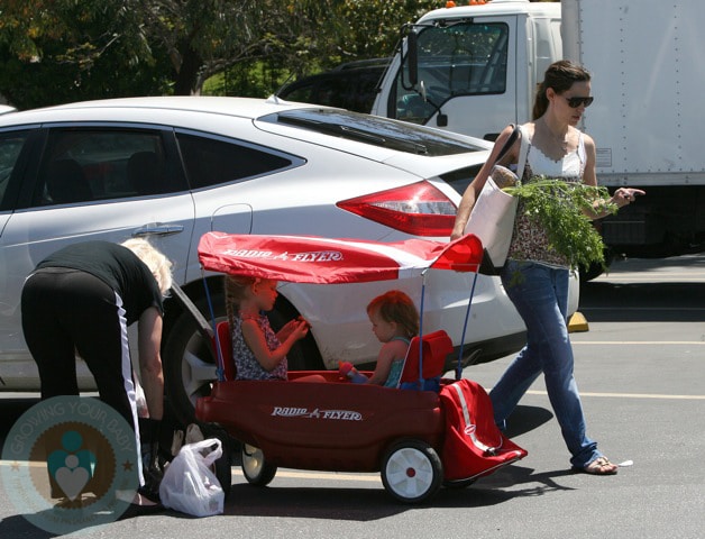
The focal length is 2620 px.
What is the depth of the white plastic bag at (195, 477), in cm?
1073.5
